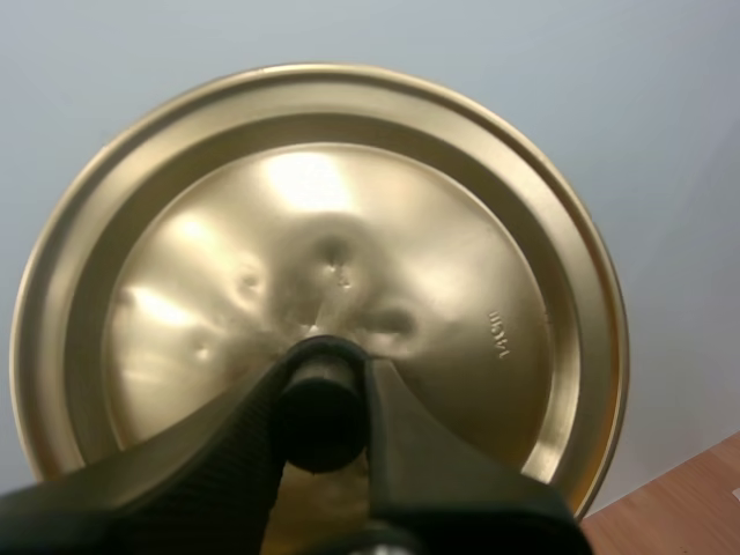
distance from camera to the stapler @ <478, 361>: No stapler in view
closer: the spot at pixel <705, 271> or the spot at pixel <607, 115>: The spot at pixel <607, 115>
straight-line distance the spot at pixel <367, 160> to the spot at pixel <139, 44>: 0.268 m
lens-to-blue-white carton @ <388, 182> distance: Blue-white carton not visible
